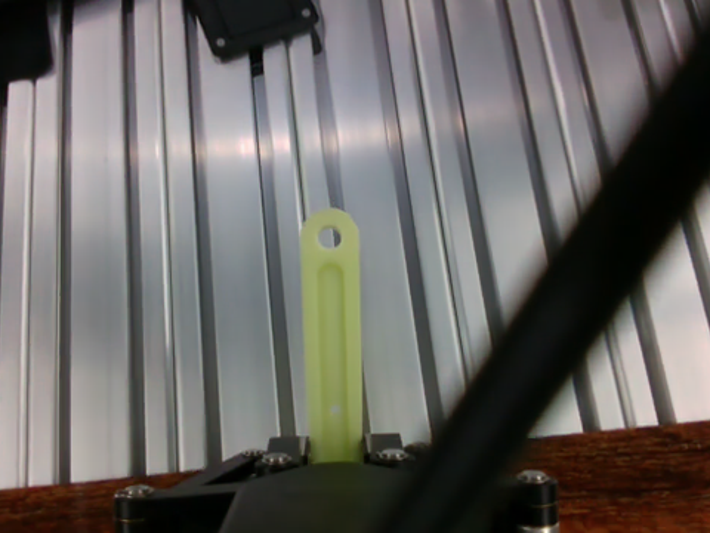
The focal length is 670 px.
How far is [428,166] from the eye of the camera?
1.334ft

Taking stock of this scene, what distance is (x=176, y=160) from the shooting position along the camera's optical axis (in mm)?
404

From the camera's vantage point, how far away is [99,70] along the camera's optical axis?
41.0 cm

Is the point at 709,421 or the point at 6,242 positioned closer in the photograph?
the point at 709,421

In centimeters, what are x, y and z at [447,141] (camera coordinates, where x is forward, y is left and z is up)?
(40.9, -5.6, 7.6)

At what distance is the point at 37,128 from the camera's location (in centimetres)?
40.4

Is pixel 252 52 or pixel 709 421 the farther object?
pixel 252 52

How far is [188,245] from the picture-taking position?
0.40m

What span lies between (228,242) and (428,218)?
0.12 m

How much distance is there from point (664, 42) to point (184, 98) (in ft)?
0.97

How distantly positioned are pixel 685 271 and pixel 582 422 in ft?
0.32

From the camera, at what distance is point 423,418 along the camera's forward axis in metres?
0.38

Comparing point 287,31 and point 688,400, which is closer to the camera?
point 688,400

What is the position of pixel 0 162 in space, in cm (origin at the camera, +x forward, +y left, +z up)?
(40.1, 21.4, 6.3)

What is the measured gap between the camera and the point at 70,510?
367mm

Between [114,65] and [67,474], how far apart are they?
0.24 m

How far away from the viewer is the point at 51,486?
14.61 inches

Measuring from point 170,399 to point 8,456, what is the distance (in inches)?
3.80

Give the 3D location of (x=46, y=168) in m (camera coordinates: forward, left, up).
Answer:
(0.401, 0.186, 0.059)

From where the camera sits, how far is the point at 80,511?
1.201ft

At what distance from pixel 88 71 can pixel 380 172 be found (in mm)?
190
